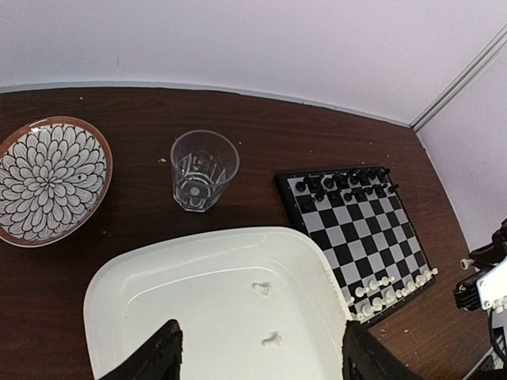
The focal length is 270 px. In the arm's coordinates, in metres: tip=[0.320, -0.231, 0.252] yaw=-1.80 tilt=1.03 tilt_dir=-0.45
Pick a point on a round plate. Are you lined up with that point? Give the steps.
Round plate: pixel (57, 158)
Going straight down, the gripper lands at: (195, 341)
Gap right in the picture ≈ -0.245 m
Gap up in the picture ≈ 0.212 m
Picture right, in the arm's axes = (cos(yaw), sin(yaw)) = (cos(-1.80), sin(-1.80)) = (-0.227, -0.974)
Picture up, in the arm's axes = (-sin(yaw), cos(yaw)) = (0.974, -0.227)
Move = gap right * picture right + gap up * picture up = -0.245 * (-0.227, -0.974) + 0.212 * (0.974, -0.227) = (0.262, 0.191) m
Goal = tip + move = (0.320, -0.231) + (0.262, 0.191) = (0.582, -0.040) m
Length of the move = sqrt(0.262^2 + 0.191^2) = 0.324 m
Lined up (within 0.02 m)? 0.324 >= 0.02, so no
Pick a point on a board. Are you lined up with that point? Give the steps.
Board: pixel (365, 233)
Going straight down, the gripper lands at: (195, 341)
Gap right in the picture ≈ 0.269 m
Gap up in the picture ≈ 0.176 m
Picture right, in the arm's axes = (cos(yaw), sin(yaw)) = (cos(-1.80), sin(-1.80)) = (-0.227, -0.974)
Picture up, in the arm's axes = (-sin(yaw), cos(yaw)) = (0.974, -0.227)
Move = gap right * picture right + gap up * picture up = 0.269 * (-0.227, -0.974) + 0.176 * (0.974, -0.227) = (0.110, -0.302) m
Goal = tip + move = (0.320, -0.231) + (0.110, -0.302) = (0.430, -0.533) m
Length of the move = sqrt(0.110^2 + (-0.302)^2) = 0.321 m
Lined up (within 0.02 m)? 0.321 >= 0.02, so no
